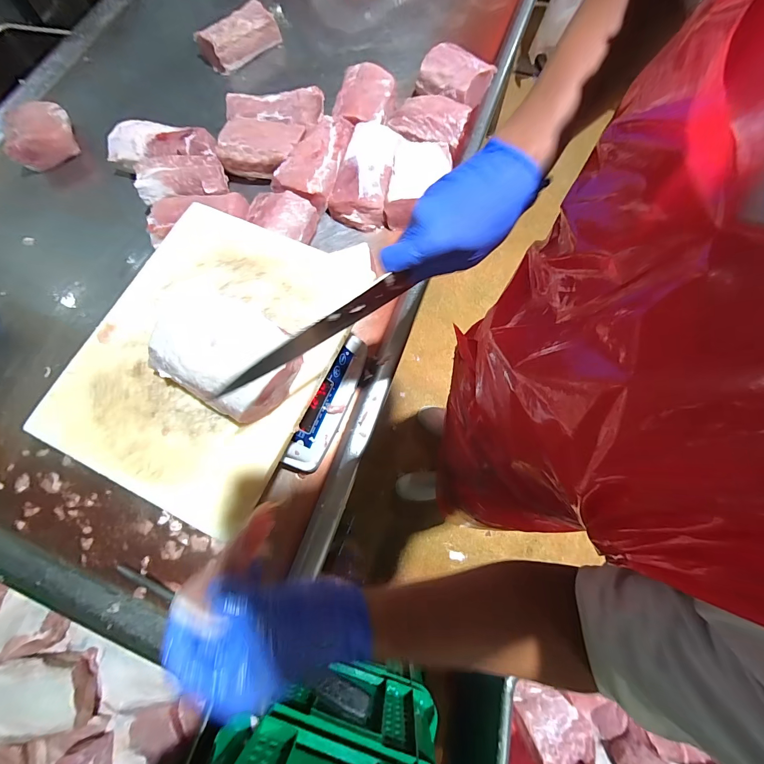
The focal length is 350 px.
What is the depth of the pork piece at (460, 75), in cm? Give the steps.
Opposite edges: (421, 62), (486, 91)
Physical span ≈ 15.9 cm
Apparent span = sqrt((486 - 421)^2 + (91 - 62)^2) = 71 px
Distance = focal length * physical span / apparent span = 350 * 15.9 / 71 = 78.4 cm
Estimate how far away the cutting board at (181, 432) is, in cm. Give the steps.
Opposite edges: (367, 246), (203, 533)
Physical span ≈ 43.1 cm
Apparent span = sqrt((367 - 203)^2 + (533 - 246)^2) = 331 px
Distance = focal length * physical span / apparent span = 350 * 43.1 / 331 = 45.6 cm
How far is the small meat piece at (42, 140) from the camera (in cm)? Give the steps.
Opposite edges: (3, 145), (79, 145)
Physical span ≈ 17.4 cm
Apparent span = 79 - 3 = 76 px
Distance = focal length * physical span / apparent span = 350 * 17.4 / 76 = 80.1 cm
